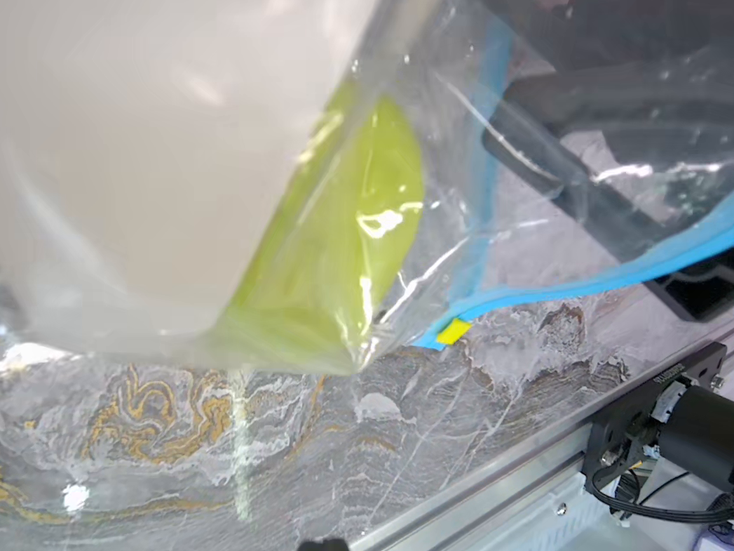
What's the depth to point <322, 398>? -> About 195mm.
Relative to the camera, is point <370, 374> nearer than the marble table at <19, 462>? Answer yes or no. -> No.
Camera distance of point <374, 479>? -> About 231mm.
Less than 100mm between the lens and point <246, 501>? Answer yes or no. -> No.
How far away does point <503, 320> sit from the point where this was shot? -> About 256mm.
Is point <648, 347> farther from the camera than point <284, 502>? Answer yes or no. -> Yes.
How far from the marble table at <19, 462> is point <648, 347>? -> About 408mm.
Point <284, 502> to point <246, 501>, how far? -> About 20mm.
